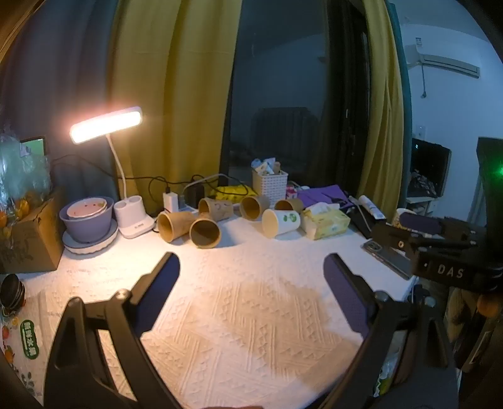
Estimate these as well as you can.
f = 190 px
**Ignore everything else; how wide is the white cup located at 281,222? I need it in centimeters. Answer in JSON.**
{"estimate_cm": 6.0}

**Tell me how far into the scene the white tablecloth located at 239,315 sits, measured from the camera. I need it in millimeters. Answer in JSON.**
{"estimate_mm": 269}

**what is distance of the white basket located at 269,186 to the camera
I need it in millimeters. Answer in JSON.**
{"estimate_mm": 628}

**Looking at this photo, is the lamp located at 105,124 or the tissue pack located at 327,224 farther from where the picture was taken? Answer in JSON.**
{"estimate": "tissue pack"}

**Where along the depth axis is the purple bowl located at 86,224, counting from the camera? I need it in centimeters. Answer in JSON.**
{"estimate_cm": 32.0}

